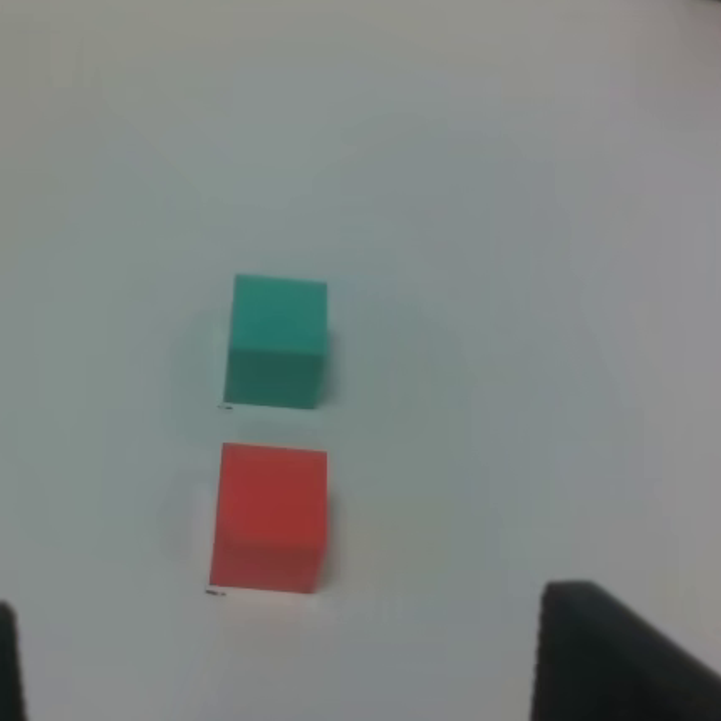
Query: Is my end effector aligned on the teal cube located at (275, 364) inside 4.4 centimeters? Return a boolean.
Result: False
Query: How far apart are the fingertips and the red block located at (272, 487) (cm)? A rough figure will do. Answer in a sentence.
Result: It's 25 centimeters.
Query: Still short of the teal cube located at (275, 364) after the jaws advance 21 centimeters straight ahead? Return a boolean.
Result: True
